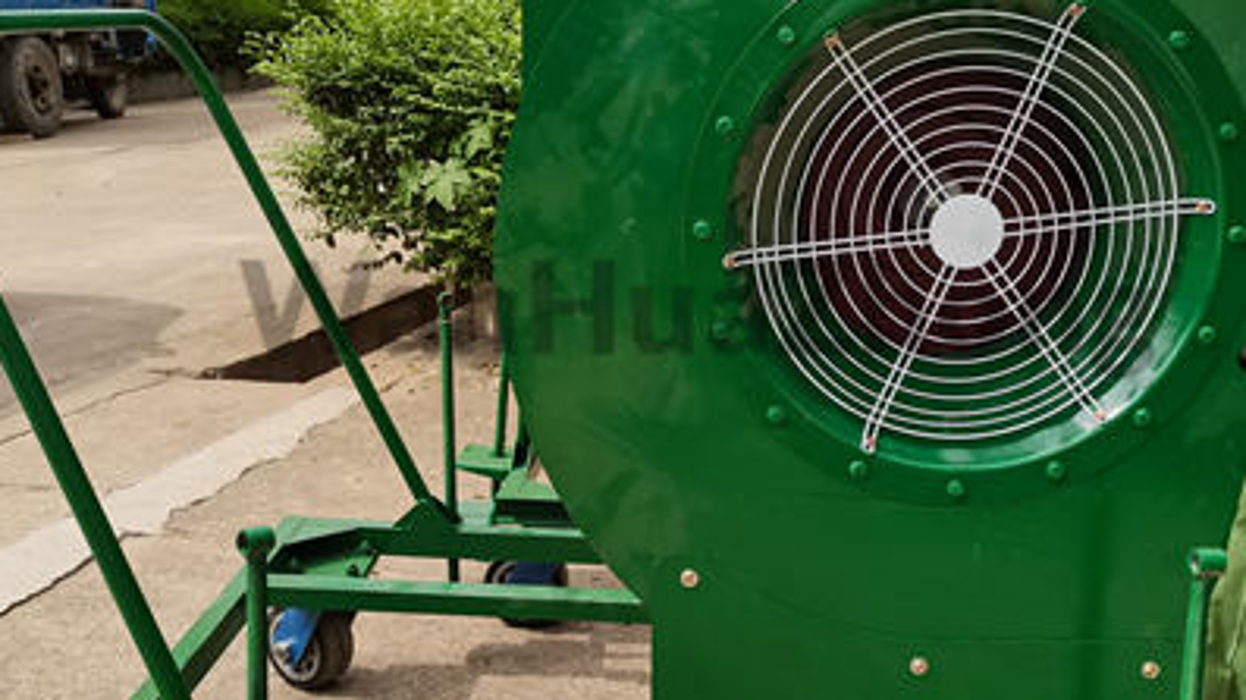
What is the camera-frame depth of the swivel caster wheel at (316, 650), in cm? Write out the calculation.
Opposite edges: (269, 650), (354, 650)
Physical size across the line of sight ~ 13.7 cm
Size in the image = 354 - 269 = 85 px
Focal length ~ 1510 px
Distance = focal length * physical size / size in the image = 1510 * 13.7 / 85 = 243.4 cm
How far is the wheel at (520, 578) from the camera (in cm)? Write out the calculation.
Opposite edges: (484, 581), (568, 581)
Physical size across the line of sight ~ 14.9 cm
Size in the image = 568 - 484 = 84 px
Distance = focal length * physical size / size in the image = 1510 * 14.9 / 84 = 267.8 cm
